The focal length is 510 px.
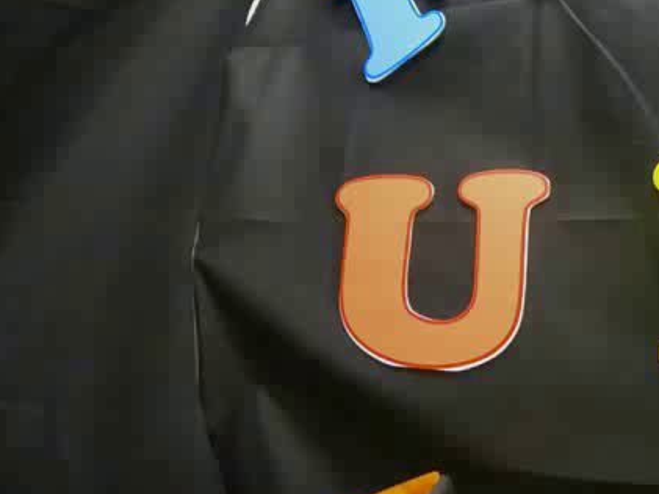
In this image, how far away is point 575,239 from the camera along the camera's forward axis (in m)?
0.495

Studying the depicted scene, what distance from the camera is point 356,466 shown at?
0.650 metres

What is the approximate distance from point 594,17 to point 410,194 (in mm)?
358

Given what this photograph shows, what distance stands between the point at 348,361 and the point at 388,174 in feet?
0.942

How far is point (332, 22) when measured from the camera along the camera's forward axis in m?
0.820

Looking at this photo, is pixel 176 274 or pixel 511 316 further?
pixel 176 274

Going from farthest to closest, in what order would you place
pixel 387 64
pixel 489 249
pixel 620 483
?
pixel 387 64
pixel 489 249
pixel 620 483

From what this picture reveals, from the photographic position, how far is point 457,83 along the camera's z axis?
25.71 inches

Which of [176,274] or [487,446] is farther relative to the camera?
[176,274]

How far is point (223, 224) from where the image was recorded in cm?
81.3

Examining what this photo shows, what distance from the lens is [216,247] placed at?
81.0cm

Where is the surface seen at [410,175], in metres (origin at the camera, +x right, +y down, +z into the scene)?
(0.106, -0.107, 0.661)

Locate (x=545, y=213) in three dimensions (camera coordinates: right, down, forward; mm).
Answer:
(242, -45, 526)

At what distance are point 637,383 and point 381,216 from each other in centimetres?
40.1

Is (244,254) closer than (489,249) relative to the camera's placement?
No

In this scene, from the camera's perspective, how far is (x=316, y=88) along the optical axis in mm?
797

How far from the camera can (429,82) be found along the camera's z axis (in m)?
0.685

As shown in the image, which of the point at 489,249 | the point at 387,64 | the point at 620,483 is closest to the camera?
the point at 620,483

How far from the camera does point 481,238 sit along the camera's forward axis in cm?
57.1

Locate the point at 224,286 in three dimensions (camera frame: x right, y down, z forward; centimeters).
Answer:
(-17.1, 6.6, 78.6)

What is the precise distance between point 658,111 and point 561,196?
16.0 cm

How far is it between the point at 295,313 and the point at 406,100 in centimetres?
37.3

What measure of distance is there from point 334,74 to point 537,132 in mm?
378
